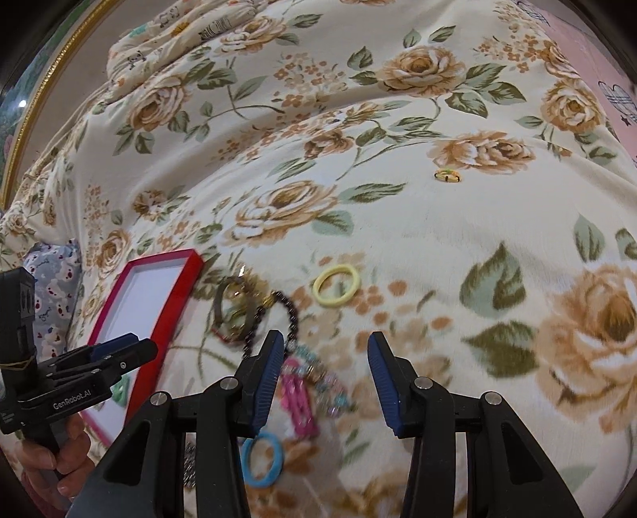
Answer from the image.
Between the spot at pixel x=267, y=306 and the spot at pixel x=401, y=87, the one closer to the camera is the spot at pixel x=267, y=306.
Between the spot at pixel x=394, y=150 and the spot at pixel x=219, y=241, the distance is 27.2 cm.
The distance from the camera to the spot at pixel x=394, y=150 is 29.6 cm.
distance from the spot at pixel x=267, y=306 to the spot at pixel x=242, y=399 is roughly 15.1 cm
Measured from the camera, the spot at pixel x=219, y=241 is 31.7 cm away.
Straight-line distance, the spot at pixel x=309, y=341 to the spot at pixel x=213, y=366: 9.8 cm.
